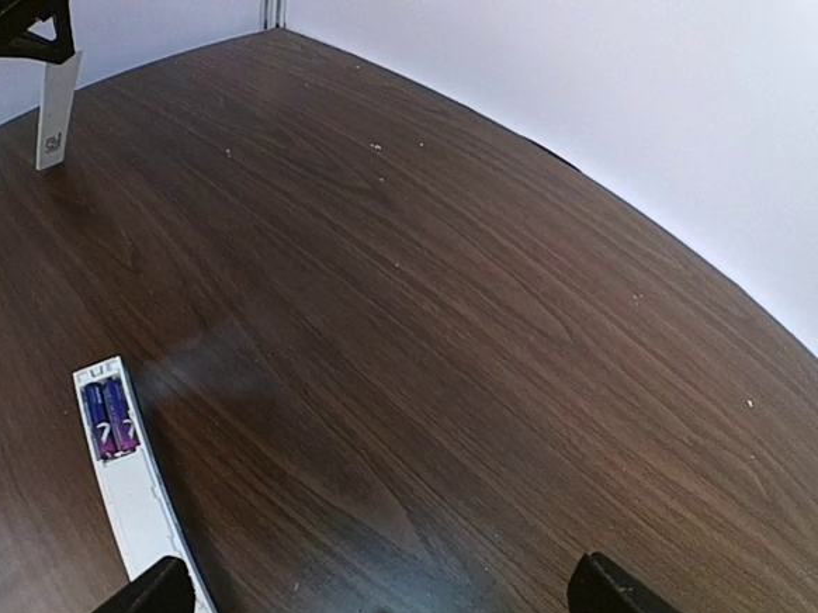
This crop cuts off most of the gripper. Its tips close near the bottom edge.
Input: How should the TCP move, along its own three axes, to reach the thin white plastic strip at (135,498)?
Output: 4.4 in to the left / 2.3 in down / 3.3 in forward
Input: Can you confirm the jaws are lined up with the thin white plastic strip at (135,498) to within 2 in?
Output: Nope
